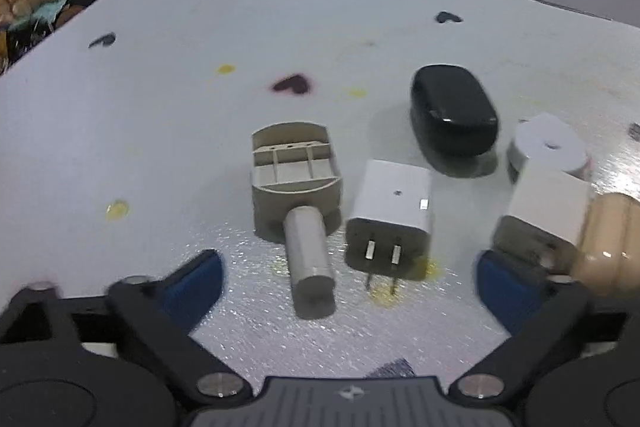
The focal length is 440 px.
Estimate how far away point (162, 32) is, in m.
0.39
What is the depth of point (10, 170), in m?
0.25
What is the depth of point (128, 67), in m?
0.35
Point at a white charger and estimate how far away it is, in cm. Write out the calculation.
Position in the image: (388, 224)
Endpoints: (347, 219), (430, 233)
Size in pixels = sqrt((430 - 347)**2 + (233 - 219)**2) = 84 px
Actual size ~ 4.0 cm
Distance = focal length * actual size / size in pixels = 440 * 4.0 / 84 = 21.0 cm
